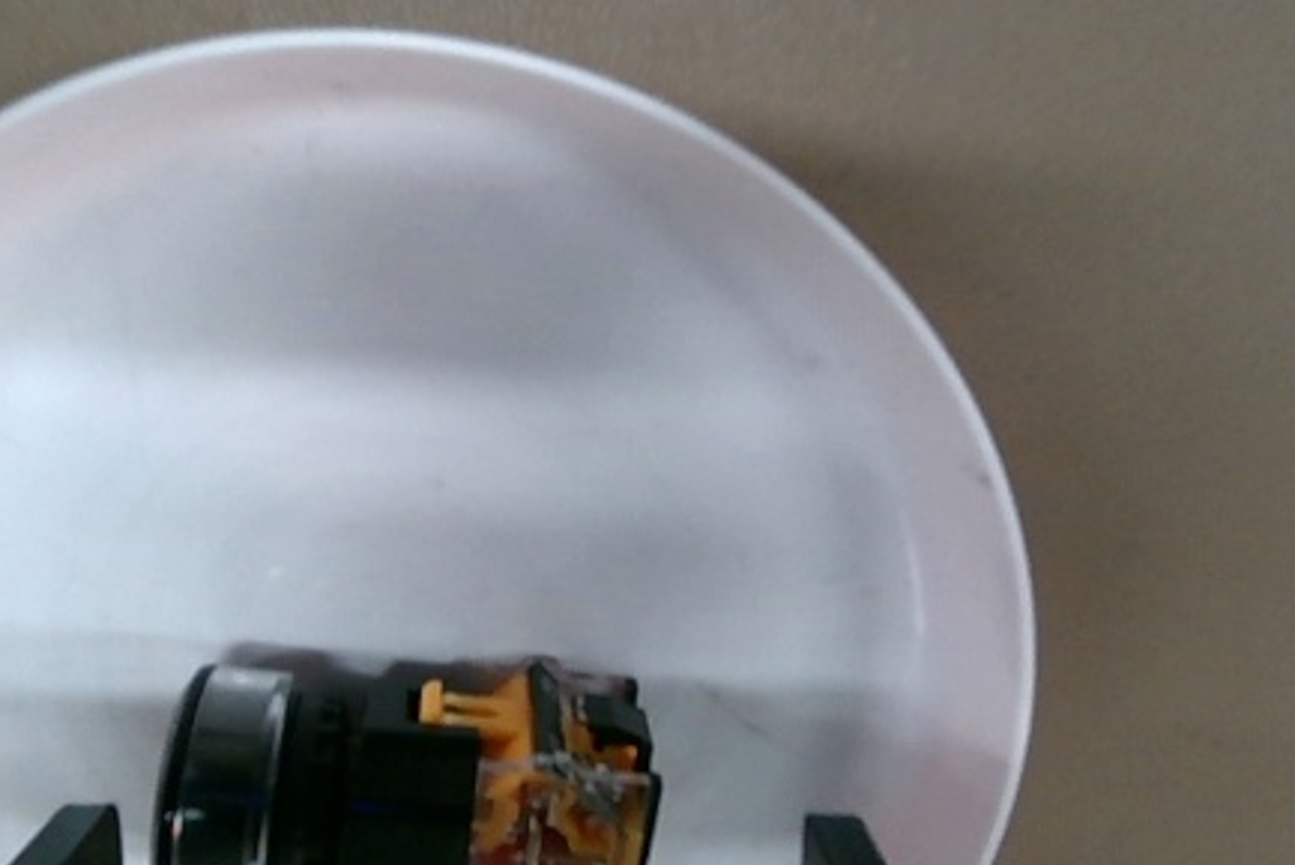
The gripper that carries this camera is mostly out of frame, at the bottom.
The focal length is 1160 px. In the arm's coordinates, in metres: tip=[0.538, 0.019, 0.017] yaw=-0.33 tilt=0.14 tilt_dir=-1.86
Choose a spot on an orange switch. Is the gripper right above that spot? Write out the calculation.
Orange switch: pixel (408, 821)
Going straight down, the gripper lands at: (472, 842)
Error right in the image ~ -0.008 m
Error up in the image ~ 0.009 m
Image right, in the arm's axes = (cos(yaw), sin(yaw)) = (cos(-0.33), sin(-0.33)) = (0.946, -0.324)
Image up, in the arm's axes = (-sin(yaw), cos(yaw)) = (0.324, 0.946)
Move = error right * image right + error up * image up = -0.008 * (0.946, -0.324) + 0.009 * (0.324, 0.946) = (-0.005, 0.011) m
New position = tip + move = (0.538, 0.019) + (-0.005, 0.011) = (0.533, 0.030) m
Length of the move = sqrt((-0.005)**2 + 0.011**2) = 0.012 m
Lined up (within 0.02 m)? 0.012 < 0.02, so yes
